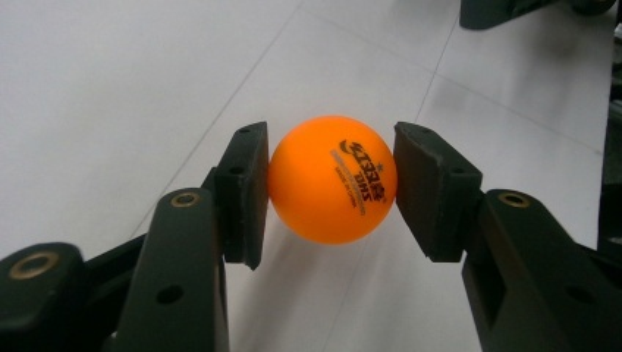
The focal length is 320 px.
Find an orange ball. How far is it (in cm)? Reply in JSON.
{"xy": [330, 169], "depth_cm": 9.7}
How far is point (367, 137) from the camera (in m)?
0.10
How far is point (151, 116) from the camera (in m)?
0.15
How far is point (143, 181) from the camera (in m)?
0.14
